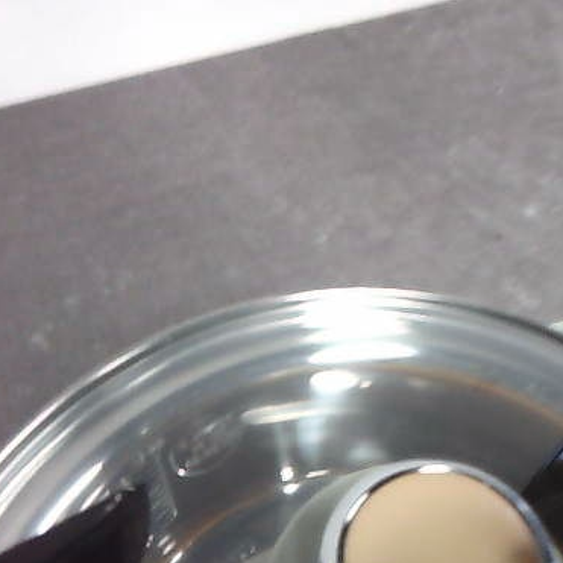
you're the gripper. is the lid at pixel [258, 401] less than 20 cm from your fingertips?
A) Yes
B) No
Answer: A
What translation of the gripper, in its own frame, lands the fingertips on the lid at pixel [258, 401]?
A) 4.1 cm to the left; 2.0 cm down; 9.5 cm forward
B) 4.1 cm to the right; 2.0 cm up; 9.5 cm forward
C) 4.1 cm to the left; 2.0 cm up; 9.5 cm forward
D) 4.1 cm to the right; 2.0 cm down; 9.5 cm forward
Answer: A
